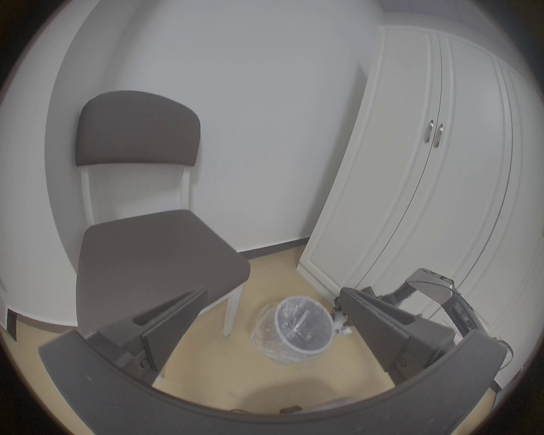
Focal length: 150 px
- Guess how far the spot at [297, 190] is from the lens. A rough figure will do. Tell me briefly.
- The spot at [297, 190] sits about 38 inches away.
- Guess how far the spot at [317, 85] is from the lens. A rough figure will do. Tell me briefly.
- The spot at [317, 85] sits about 24 inches away.
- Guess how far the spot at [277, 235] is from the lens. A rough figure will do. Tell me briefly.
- The spot at [277, 235] sits about 42 inches away.
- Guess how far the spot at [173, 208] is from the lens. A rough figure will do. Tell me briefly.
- The spot at [173, 208] sits about 21 inches away.
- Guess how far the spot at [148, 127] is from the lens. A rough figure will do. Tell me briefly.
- The spot at [148, 127] sits about 11 inches away.
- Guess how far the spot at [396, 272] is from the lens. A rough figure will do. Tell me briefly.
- The spot at [396, 272] sits about 21 inches away.
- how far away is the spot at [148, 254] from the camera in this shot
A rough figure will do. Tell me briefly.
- Roughly 11 inches from the viewpoint.
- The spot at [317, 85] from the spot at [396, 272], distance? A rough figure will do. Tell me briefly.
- It's about 41 inches.
